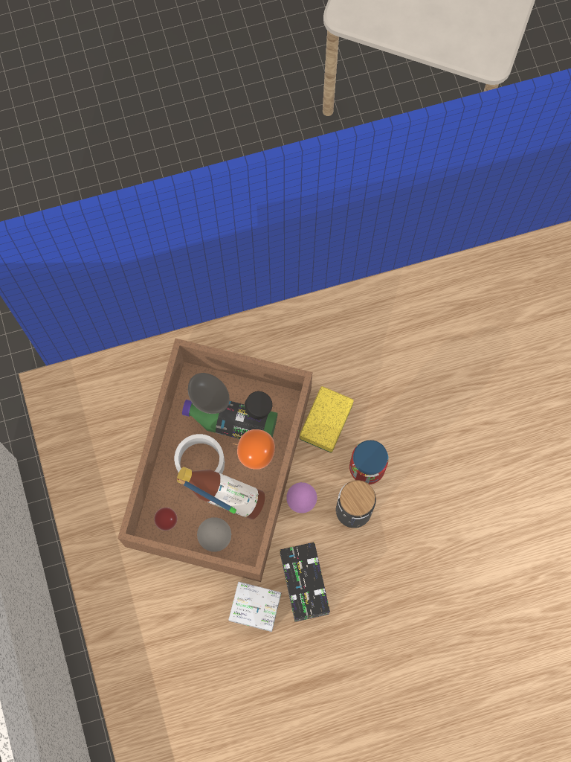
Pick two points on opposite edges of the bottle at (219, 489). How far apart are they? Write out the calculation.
Physical size ≈ 16.8 cm
Opposite edges: (178, 472), (261, 507)
Size in the image = √((261 - 178)² + (507 - 472)²) = 90 px
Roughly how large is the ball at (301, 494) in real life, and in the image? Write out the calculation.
Physical size ≈ 5.6 cm
Opposite edges: (301, 482), (301, 513)
Size in the image = 513 - 482 = 31 px
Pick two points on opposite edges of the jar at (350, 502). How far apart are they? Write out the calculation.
Physical size ≈ 6.4 cm
Opposite edges: (338, 498), (372, 509)
Size in the image = √((372 - 338)² + (509 - 498)²) = 36 px
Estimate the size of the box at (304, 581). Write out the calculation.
Physical size ≈ 13.1 cm
Opposite edges: (296, 545), (312, 617)
Size in the image = √((312 - 296)² + (617 - 545)²) = 74 px
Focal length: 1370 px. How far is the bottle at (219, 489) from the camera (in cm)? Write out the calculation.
Distance from the camera = focal length × physical size / size in the image = 1370 × 16.8 / 90 = 255.7 cm
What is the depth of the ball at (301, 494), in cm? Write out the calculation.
Distance from the camera = focal length × physical size / size in the image = 1370 × 5.6 / 31 = 247.5 cm
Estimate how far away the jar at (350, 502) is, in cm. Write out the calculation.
Distance from the camera = focal length × physical size / size in the image = 1370 × 6.4 / 36 = 243.6 cm
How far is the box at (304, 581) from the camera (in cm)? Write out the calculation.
Distance from the camera = focal length × physical size / size in the image = 1370 × 13.1 / 74 = 242.5 cm
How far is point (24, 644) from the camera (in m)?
2.683
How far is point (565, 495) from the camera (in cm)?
256.9
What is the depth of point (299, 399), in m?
2.492
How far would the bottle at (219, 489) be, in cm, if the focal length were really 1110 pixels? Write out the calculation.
Distance from the camera = focal length × physical size / size in the image = 1110 × 16.8 / 90 = 207.2 cm
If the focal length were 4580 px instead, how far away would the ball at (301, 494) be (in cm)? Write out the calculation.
Distance from the camera = focal length × physical size / size in the image = 4580 × 5.6 / 31 = 827.4 cm
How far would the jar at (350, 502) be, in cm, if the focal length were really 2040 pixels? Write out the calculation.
Distance from the camera = focal length × physical size / size in the image = 2040 × 6.4 / 36 = 362.7 cm
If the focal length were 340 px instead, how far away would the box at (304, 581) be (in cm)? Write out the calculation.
Distance from the camera = focal length × physical size / size in the image = 340 × 13.1 / 74 = 60.2 cm
